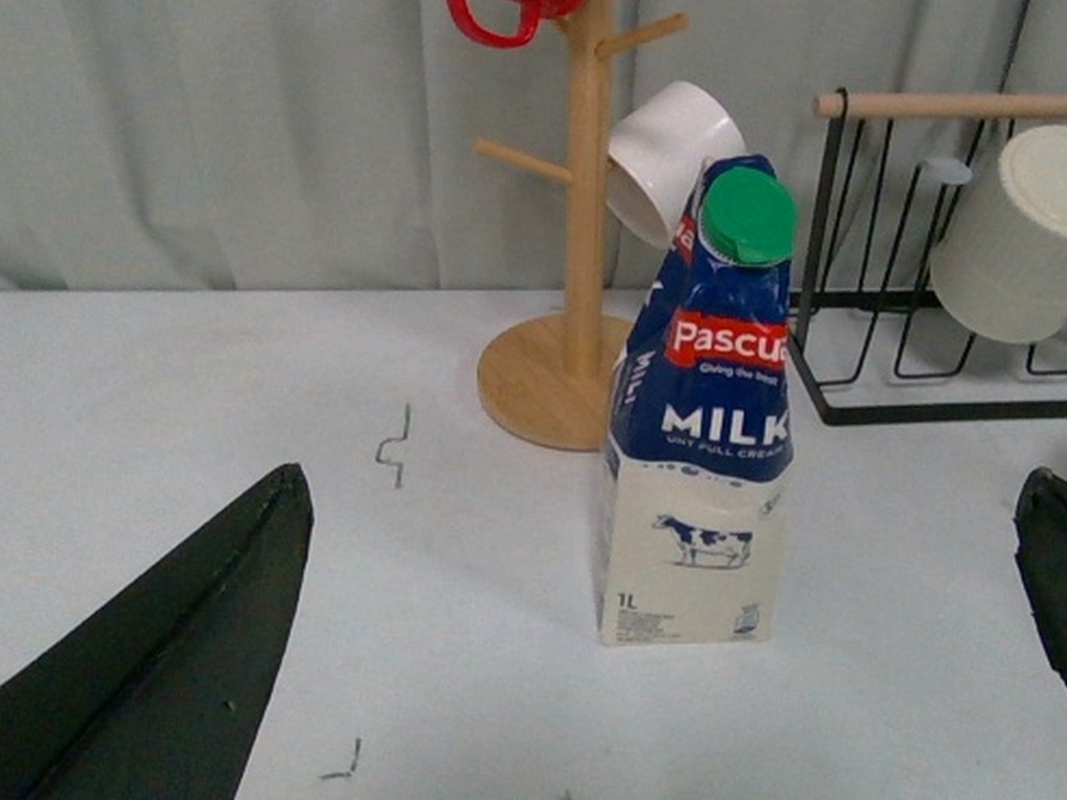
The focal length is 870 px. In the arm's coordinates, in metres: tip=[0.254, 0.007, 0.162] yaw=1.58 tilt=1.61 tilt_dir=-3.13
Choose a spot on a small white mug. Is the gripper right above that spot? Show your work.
Small white mug: at (682, 128)
Spot straight below the gripper: below the image
Gap right in the image: about 0.056 m
Gap up in the image: about 0.371 m
Image right, in the arm's axes = (cos(yaw), sin(yaw)) = (cos(1.58), sin(1.58)) = (-0.009, 1.000)
Image up, in the arm's axes = (-sin(yaw), cos(yaw)) = (-1.000, -0.009)
Move = gap right * image right + gap up * image up = 0.056 * (-0.009, 1.000) + 0.371 * (-1.000, -0.009) = (-0.372, 0.053) m
Goal = tip + move = (0.254, 0.007) + (-0.372, 0.053) = (-0.118, 0.060) m
Distance to move = sqrt((-0.372)^2 + 0.053^2) = 0.376 m
Lined up (within 0.02 m)? 0.376 >= 0.02, so no
